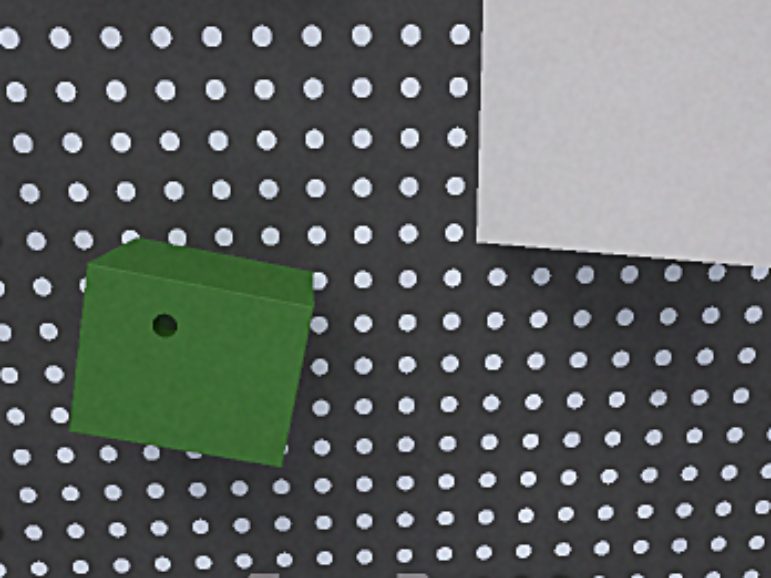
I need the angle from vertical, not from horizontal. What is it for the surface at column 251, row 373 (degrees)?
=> 90 deg
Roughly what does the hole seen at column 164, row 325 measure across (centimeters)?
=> 0.7 cm
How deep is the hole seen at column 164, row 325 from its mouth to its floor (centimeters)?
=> 0.9 cm
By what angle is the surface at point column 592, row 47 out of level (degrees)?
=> 46 deg
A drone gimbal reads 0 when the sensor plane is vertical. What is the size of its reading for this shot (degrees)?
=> 77 deg
